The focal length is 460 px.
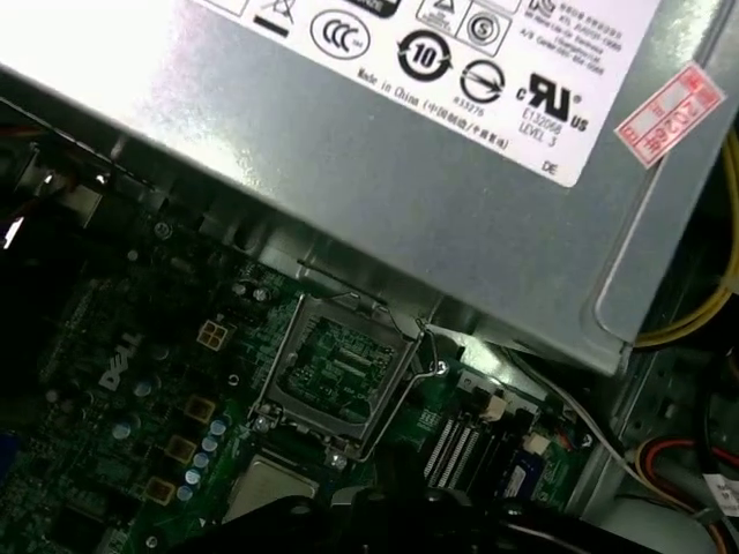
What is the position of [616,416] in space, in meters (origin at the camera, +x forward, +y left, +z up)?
(0.214, -0.116, -0.063)

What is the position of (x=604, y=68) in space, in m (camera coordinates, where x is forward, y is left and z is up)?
(0.060, -0.031, 0.029)

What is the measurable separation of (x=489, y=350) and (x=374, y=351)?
51mm

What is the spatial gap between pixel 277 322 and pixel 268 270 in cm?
2.3

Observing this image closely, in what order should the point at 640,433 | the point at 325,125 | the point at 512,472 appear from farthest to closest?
the point at 640,433, the point at 512,472, the point at 325,125

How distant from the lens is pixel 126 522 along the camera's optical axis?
0.627 ft

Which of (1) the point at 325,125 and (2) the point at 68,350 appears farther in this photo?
(2) the point at 68,350

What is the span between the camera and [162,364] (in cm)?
19.4

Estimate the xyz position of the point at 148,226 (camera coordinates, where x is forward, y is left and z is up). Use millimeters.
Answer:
(196, 96, 24)

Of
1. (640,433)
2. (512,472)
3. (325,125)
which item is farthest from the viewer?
(640,433)

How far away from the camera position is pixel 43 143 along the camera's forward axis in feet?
0.513

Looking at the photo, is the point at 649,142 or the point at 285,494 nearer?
the point at 649,142

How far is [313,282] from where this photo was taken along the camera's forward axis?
202 millimetres

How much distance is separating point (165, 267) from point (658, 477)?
222mm

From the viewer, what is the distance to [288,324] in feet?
0.649

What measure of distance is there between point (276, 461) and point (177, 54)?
0.557ft

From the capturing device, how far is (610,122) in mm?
60

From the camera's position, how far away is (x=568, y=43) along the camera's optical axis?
60 mm

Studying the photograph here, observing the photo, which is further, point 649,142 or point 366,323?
point 366,323

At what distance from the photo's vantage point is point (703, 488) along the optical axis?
161mm

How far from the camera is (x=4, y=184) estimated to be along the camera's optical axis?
0.154m

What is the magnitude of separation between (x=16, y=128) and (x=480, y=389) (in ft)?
0.615

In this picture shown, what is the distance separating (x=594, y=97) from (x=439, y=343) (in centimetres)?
15.3
